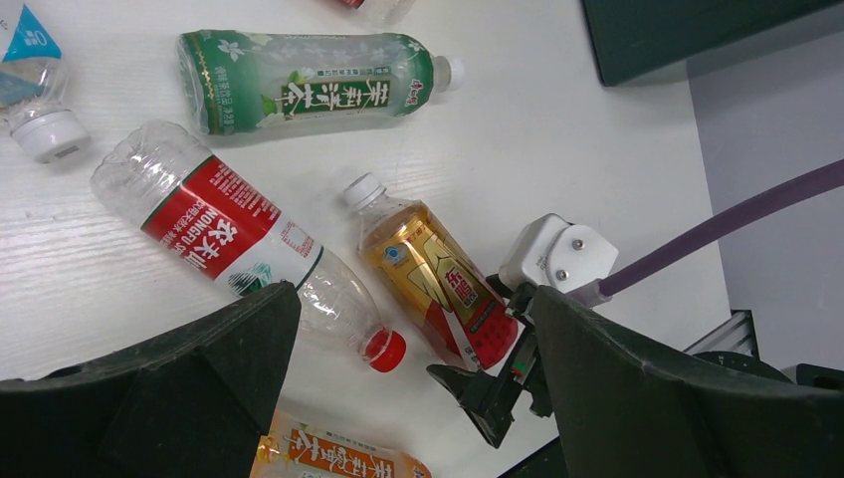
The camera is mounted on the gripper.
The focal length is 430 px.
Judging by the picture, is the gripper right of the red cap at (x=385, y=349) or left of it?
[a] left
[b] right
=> b
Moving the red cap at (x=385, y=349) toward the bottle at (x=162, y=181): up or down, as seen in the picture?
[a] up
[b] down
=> a
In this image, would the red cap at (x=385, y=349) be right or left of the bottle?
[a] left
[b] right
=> b
